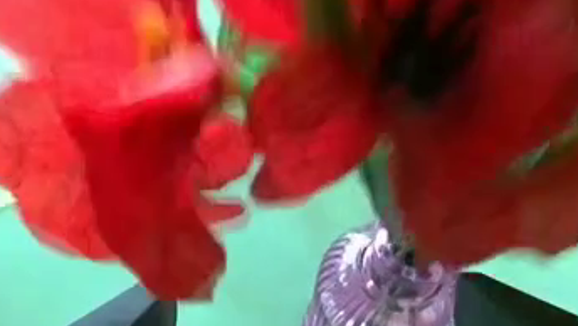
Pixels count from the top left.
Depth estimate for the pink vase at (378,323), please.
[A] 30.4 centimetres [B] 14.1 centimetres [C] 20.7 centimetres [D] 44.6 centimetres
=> C
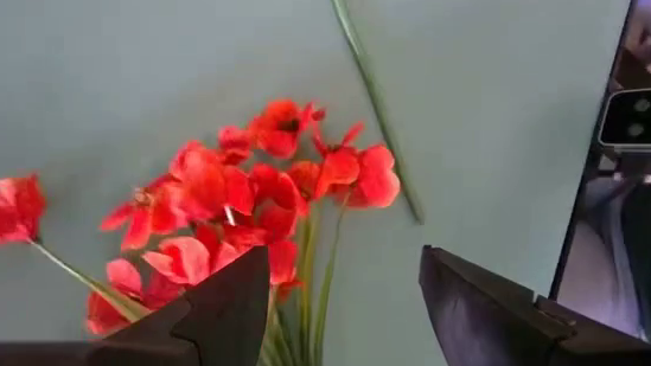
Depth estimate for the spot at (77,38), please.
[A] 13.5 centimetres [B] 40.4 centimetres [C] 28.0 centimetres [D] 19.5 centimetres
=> A
